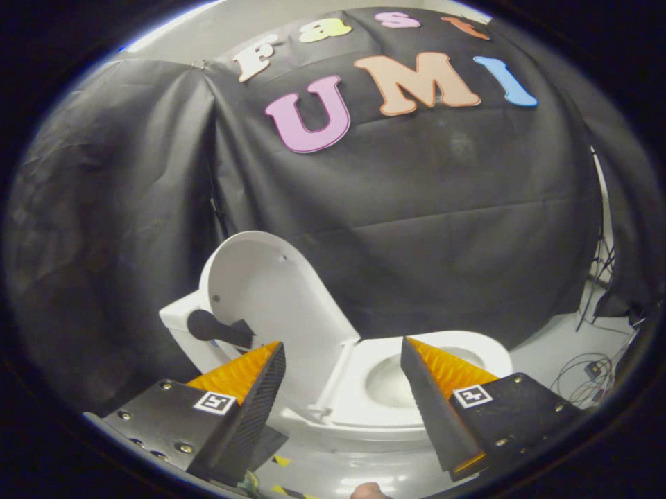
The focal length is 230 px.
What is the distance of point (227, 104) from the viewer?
72.3 cm

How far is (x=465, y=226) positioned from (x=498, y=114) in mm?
497

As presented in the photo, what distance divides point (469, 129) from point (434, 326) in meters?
0.805

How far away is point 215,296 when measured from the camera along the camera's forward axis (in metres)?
0.328

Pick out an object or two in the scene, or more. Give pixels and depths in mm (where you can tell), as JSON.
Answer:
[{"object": "black cloth wall", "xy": [420, 229], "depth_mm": 683}, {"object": "seat", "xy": [371, 367], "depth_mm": 486}, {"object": "pale floor", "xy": [544, 353]}, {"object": "dark round knob", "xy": [211, 325]}, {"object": "toilet lid", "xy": [274, 305], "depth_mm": 455}, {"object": "white toilet", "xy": [378, 409], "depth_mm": 349}]

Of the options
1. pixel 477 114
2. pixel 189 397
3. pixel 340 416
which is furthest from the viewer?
pixel 477 114

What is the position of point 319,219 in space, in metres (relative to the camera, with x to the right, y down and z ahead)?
(-0.048, -0.123, 0.799)

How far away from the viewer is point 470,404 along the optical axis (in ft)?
0.183

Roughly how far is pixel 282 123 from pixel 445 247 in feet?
2.585

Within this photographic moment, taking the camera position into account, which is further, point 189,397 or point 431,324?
point 431,324

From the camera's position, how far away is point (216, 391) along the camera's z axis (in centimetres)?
7.8

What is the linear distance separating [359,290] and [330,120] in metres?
0.712

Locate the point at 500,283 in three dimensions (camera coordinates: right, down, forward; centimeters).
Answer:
(56.0, 12.3, 60.6)

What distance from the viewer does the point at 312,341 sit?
496 millimetres

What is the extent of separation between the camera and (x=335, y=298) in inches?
33.93

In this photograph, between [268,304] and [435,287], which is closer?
[268,304]

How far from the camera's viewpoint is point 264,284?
45.5cm

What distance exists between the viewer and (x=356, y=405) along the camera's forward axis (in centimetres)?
37.7
